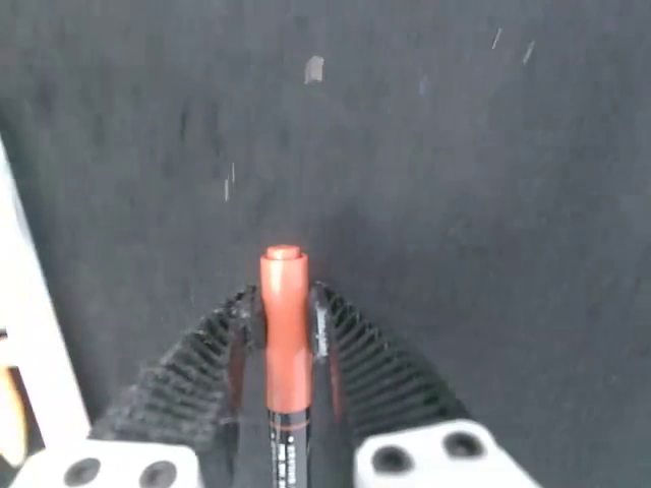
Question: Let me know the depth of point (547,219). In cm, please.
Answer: Approximately 15.4 centimeters.

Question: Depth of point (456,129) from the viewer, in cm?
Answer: 14.6 centimeters.

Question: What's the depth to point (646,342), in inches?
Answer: The depth is 6.6 inches.

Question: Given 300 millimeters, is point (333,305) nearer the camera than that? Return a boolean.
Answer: True

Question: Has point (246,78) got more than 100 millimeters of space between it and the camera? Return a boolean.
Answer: True

